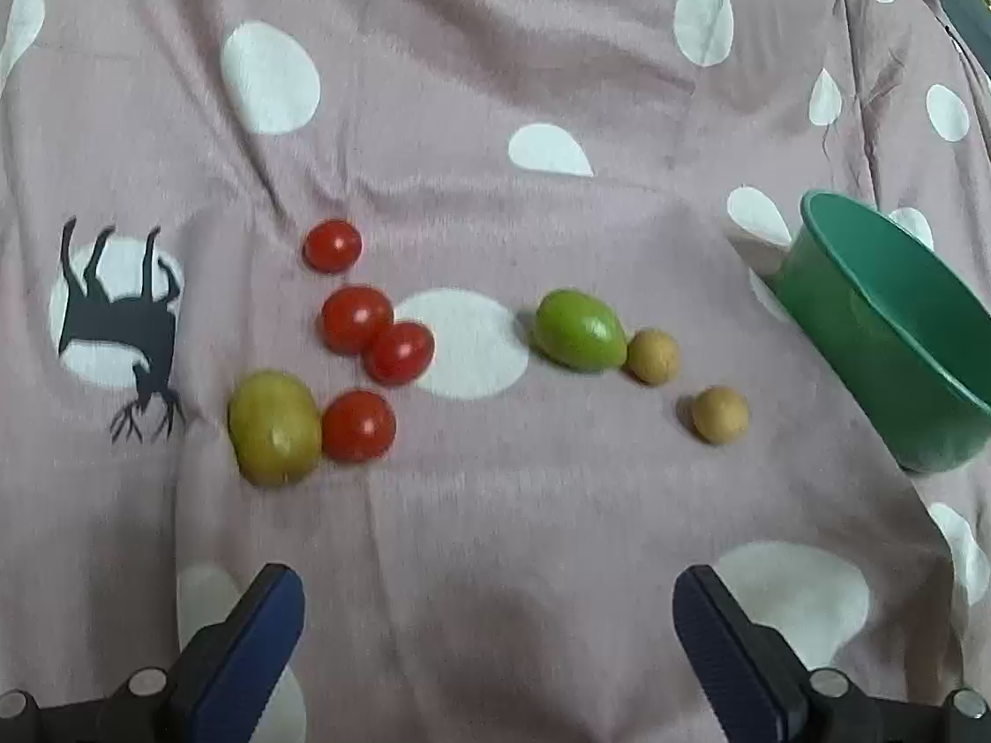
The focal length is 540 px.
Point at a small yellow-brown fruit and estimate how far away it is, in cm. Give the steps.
Pixel: (721, 414)
Edge pixels: (720, 386), (720, 444)
Size in pixels = 444 - 386 = 58 px
Real size: about 2.6 cm
Distance from the camera = focal length * real size / size in pixels = 540 * 2.6 / 58 = 24.2 cm
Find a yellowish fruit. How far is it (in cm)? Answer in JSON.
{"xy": [274, 422], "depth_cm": 17.0}
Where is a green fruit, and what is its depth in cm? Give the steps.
Pixel: (579, 330)
Edge pixels: (534, 316), (627, 346)
Size in pixels = sqrt((627 - 534)^2 + (346 - 316)^2) = 98 px
Real size: about 4.4 cm
Distance from the camera = focal length * real size / size in pixels = 540 * 4.4 / 98 = 24.2 cm
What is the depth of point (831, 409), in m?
0.23
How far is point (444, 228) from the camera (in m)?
0.29
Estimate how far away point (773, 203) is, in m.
0.42
